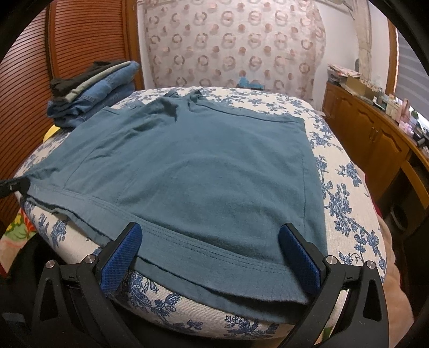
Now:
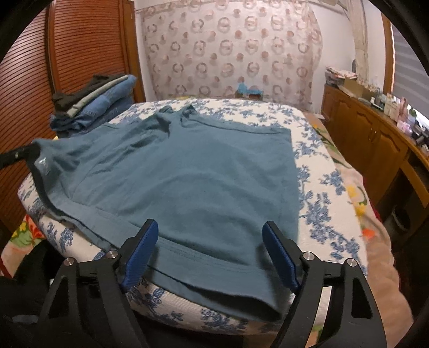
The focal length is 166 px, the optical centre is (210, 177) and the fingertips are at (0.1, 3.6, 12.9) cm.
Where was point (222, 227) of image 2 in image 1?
[245, 218]
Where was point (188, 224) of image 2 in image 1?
[205, 214]
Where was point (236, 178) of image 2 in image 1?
[254, 163]
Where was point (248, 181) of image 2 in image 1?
[267, 167]
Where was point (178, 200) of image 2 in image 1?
[190, 187]
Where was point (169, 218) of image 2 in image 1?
[181, 208]
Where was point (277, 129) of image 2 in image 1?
[290, 117]
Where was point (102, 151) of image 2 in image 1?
[101, 136]
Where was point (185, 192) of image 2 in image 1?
[198, 178]
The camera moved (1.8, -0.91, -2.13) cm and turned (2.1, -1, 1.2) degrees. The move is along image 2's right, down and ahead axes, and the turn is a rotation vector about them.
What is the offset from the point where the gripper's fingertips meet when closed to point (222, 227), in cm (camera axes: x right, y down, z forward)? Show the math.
In image 1: (245, 218)
Lens distortion: small
Corrected for the turn = (245, 218) rotated by (-2.1, 1, -1.2) degrees = (249, 224)
Shift in x = 249 - 222 = 27 px
Pixels from centre = 249 - 210 = 39 px
Depth = (focal length × move right - pixels from centre × move ahead) / shift = (166 × 1.8 - 39 × (-2.13)) / 27 = (298.8 - (-83.07)) / 27 = 381.87 / 27 = 14.1 cm
Right of the camera ≈ 1.1 cm
Down from the camera ≈ 4.4 cm
From the fingertips = (right, down, depth) - fingertips = (1.1, 4.4, 14.1) - (0.1, 3.6, 12.9) = (1.0, 0.8, 1.2) cm
Between the fingers? maybe
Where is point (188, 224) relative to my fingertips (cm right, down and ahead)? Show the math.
In image 1: (205, 214)
Lens distortion: small
Corrected for the turn = (205, 214) rotated by (-2.1, 1, -1.2) degrees = (209, 220)
Shift in x = 209 - 188 = 21 px
Pixels from centre = 209 - 210 = -1 px
Depth = (focal length × move right - pixels from centre × move ahead) / shift = (166 × 1.8 - (-1) × (-2.13)) / 21 = (298.8 - 2.13) / 21 = 296.67 / 21 = 14.1 cm
Right of the camera = (x - centre x) × depth / focal length = (188 - 210) × 14.1 / 166 = -1.9 cm
Down from the camera = (y - centre y) × depth / focal length = (224 - 177) × 14.1 / 166 = 4.0 cm
From the fingertips = (right, down, depth) - fingertips = (-1.9, 4.0, 14.1) - (0.1, 3.6, 12.9) = (-2.0, 0.4, 1.2) cm
Between the fingers? maybe
